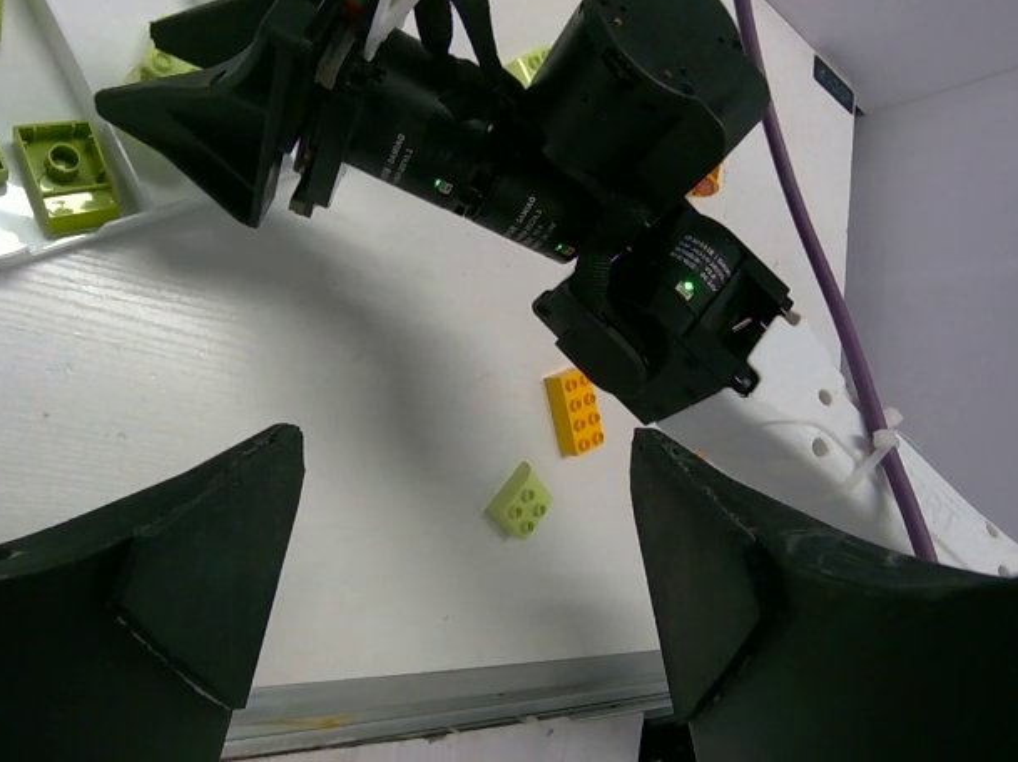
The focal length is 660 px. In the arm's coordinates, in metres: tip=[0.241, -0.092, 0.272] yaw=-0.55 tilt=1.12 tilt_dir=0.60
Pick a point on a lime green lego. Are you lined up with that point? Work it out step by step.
Lime green lego: pixel (67, 181)
Going straight down, the gripper lands at: (170, 430)
Error right in the image ≈ -0.055 m
Error up in the image ≈ 0.117 m
Image right, in the arm's axes = (cos(yaw), sin(yaw)) = (cos(-0.55), sin(-0.55)) = (0.853, -0.523)
Image up, in the arm's axes = (-sin(yaw), cos(yaw)) = (0.523, 0.853)
Move = error right * image right + error up * image up = -0.055 * (0.853, -0.523) + 0.117 * (0.523, 0.853) = (0.014, 0.129) m
Target = tip + move = (0.241, -0.092) + (0.014, 0.129) = (0.255, 0.037) m
Distance to move = sqrt(0.014^2 + 0.129^2) = 0.130 m
Lined up (within 0.02 m)? 0.130 >= 0.02, so no
